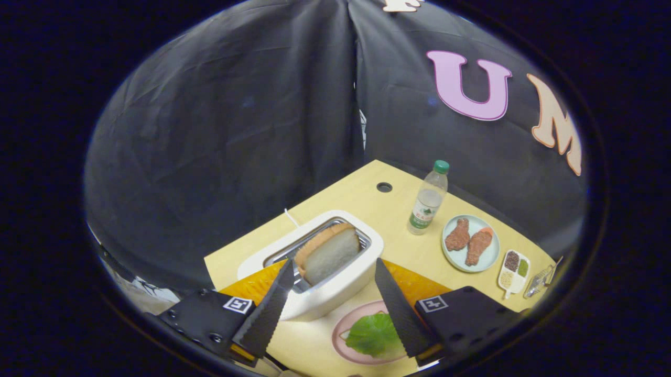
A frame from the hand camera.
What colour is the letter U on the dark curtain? The letter U is light purple.
Which one is farther, camera-wise: the pale blue plate near (x=455, y=257) or the spot near (x=251, y=285)? The pale blue plate
i need the depth for the point at (x=458, y=226)
No need to be exact. 40 cm
What's the distance to the point at (x=287, y=135) from the camera position? No need to be exact. 59 cm
In terms of distance to the camera, which is greater: the white toaster near (x=335, y=285) or the wooden table near (x=361, y=196)? The wooden table
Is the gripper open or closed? The gripper is open.
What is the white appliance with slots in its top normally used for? It is normally used for toasting slices of bread.
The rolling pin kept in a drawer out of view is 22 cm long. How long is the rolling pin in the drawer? The rolling pin is 22 cm long.
